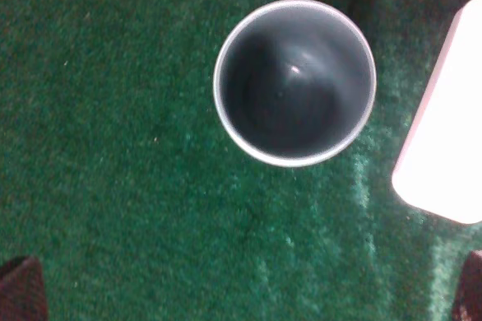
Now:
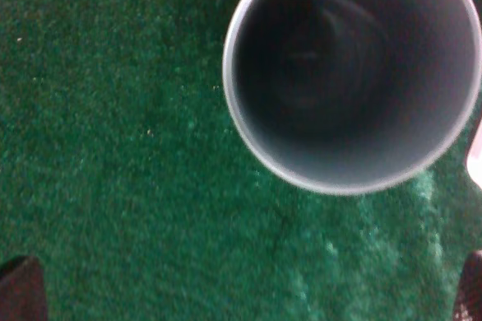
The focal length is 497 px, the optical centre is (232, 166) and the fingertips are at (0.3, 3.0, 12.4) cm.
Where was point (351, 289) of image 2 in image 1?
[303, 276]
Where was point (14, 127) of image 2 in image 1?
[52, 129]
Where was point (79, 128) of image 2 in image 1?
[102, 133]
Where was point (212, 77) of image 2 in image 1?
[207, 102]
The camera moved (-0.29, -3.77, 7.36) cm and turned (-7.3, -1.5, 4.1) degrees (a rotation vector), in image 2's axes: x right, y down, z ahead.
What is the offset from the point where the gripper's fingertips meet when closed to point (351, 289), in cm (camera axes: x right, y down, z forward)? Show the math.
In image 1: (303, 276)
Lens distortion: small
Without the rotation = (303, 276) rotated by (7.3, 1.5, -4.1) degrees = (320, 206)
Disparity in y = 206 - 289 = -83 px
Pixels from centre = 206 - 166 = 40 px
Depth = (focal length * move down - pixels from centre * move ahead) / disparity = (497 * (-3.77) - 40 * 7.36) / (-83) = (-1873.69 - 294.4) / (-83) = -2168.09 / (-83) = 26.1 cm
Right of the camera = (x - centre x) * depth / focal length = (351 - 232) * 26.1 / 497 = 6.2 cm
Down from the camera = (y - centre y) * depth / focal length = (289 - 166) * 26.1 / 497 = 6.5 cm
From the fingertips = (right, down, depth) - fingertips = (6.2, 6.5, 26.1) - (0.3, 3.0, 12.4) = (5.9, 3.5, 13.7) cm
Would closing now pinch that exact spot? no
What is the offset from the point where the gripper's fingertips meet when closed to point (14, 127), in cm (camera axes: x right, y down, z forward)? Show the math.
In image 1: (52, 129)
Lens distortion: small
Without the rotation = (52, 129) rotated by (7.3, 1.5, -4.1) degrees = (59, 78)
Disparity in y = 78 - 127 = -49 px
Pixels from centre = 78 - 166 = -88 px
Depth = (focal length * move down - pixels from centre * move ahead) / disparity = (497 * (-3.77) - (-88) * 7.36) / (-49) = (-1873.69 - (-647.68)) / (-49) = -1226.01 / (-49) = 25.0 cm
Right of the camera = (x - centre x) * depth / focal length = (14 - 232) * 25.0 / 497 = -11.0 cm
Down from the camera = (y - centre y) * depth / focal length = (127 - 166) * 25.0 / 497 = -2.0 cm
From the fingertips = (right, down, depth) - fingertips = (-11.0, -2.0, 25.0) - (0.3, 3.0, 12.4) = (-11.3, -5.0, 12.6) cm
Would closing now pinch that exact spot? no
